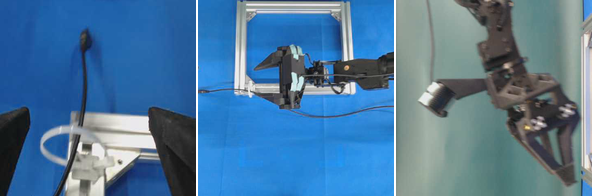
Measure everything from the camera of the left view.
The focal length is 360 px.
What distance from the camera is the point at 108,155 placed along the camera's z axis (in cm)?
26.1

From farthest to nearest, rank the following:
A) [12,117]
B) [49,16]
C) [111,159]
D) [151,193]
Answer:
[49,16] > [151,193] > [111,159] > [12,117]

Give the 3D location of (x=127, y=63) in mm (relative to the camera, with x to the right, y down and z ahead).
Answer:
(31, -37, 372)

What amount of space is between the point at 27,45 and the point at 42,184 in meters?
0.153

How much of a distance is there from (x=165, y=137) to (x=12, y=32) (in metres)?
0.282

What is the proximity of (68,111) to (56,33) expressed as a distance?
10.1cm

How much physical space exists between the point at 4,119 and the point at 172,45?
0.301 meters

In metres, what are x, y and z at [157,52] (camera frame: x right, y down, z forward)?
(0.065, -0.049, 0.387)

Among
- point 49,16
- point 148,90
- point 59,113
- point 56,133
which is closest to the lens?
point 56,133

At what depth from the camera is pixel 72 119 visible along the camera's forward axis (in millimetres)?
295

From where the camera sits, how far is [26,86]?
33.7 centimetres

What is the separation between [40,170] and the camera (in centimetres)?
29.1

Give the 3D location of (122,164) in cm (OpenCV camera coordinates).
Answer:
(1.9, 5.2, 28.0)

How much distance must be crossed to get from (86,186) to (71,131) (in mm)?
66

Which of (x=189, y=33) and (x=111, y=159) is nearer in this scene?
(x=111, y=159)

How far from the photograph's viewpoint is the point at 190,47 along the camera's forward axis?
0.398 m

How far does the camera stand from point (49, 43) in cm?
37.4

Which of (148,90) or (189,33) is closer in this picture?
(148,90)

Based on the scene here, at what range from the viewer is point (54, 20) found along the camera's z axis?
395mm

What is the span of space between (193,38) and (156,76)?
7.8cm

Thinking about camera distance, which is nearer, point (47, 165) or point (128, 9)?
point (47, 165)

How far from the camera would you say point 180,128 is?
118 mm

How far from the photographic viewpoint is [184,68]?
37.8 centimetres
